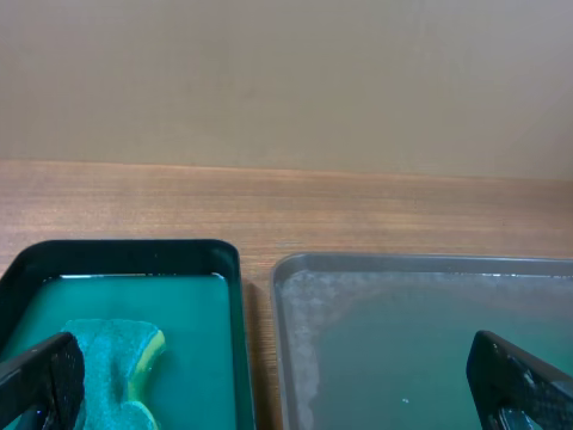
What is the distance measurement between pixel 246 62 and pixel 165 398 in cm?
43.5

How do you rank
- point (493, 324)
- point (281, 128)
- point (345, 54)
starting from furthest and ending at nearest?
1. point (281, 128)
2. point (345, 54)
3. point (493, 324)

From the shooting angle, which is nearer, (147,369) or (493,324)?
(147,369)

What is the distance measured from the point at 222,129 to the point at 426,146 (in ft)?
1.083

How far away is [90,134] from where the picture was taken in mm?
557

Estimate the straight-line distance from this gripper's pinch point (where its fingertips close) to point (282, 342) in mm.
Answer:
231

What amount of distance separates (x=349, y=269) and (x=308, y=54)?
0.313 meters

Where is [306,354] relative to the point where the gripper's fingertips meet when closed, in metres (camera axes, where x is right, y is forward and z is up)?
(0.019, 0.212, -0.076)

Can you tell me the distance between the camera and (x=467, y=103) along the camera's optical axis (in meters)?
0.607

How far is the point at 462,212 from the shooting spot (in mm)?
562

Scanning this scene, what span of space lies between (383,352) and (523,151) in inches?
20.68

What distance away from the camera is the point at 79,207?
0.465 meters

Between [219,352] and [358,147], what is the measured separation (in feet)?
1.395

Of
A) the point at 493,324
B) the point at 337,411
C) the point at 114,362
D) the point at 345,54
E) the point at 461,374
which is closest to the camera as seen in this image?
the point at 114,362

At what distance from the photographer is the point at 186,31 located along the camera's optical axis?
0.505m

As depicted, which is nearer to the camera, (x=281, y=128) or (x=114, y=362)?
(x=114, y=362)

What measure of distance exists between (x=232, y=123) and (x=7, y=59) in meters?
0.303

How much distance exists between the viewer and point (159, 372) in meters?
0.276

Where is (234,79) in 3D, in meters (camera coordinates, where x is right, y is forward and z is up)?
(-0.073, 0.544, 0.191)

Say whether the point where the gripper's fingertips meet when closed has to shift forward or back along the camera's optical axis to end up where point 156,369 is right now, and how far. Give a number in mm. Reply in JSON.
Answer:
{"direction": "forward", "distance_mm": 182}

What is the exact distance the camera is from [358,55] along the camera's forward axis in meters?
0.550

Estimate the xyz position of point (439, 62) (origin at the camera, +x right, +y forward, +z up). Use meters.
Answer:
(0.224, 0.570, 0.222)

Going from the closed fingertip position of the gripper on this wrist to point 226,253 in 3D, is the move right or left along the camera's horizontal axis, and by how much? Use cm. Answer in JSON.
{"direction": "left", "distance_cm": 5.3}

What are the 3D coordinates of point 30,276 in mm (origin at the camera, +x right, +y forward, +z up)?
(-219, 323, -53)

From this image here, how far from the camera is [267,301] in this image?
358 mm

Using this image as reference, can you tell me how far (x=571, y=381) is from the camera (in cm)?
7.0
